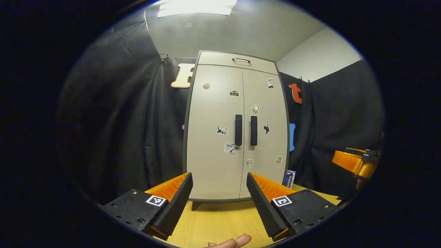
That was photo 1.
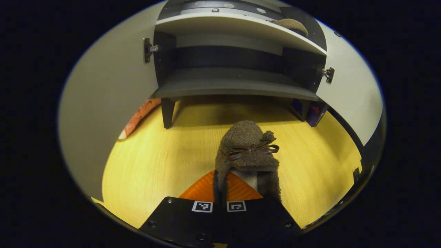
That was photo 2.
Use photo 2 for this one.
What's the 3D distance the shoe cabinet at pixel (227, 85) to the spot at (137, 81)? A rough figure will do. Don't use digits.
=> seventeen centimetres
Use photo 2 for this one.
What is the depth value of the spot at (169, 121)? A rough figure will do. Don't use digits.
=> twenty-seven centimetres
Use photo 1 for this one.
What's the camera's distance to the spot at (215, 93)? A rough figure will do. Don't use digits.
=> forty-eight centimetres
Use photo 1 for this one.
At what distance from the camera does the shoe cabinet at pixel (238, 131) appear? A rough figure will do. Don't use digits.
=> forty-five centimetres
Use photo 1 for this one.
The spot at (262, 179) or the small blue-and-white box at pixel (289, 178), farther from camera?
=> the small blue-and-white box at pixel (289, 178)
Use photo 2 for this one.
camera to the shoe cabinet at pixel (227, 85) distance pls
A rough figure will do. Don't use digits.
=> twenty-one centimetres
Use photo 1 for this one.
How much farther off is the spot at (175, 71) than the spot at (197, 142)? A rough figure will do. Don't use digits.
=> thirty-nine centimetres
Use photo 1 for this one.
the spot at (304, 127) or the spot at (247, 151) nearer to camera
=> the spot at (247, 151)
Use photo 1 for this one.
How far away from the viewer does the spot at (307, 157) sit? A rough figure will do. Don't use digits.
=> eighty-five centimetres
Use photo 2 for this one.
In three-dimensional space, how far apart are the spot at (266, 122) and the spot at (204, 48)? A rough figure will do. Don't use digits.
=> thirty-eight centimetres
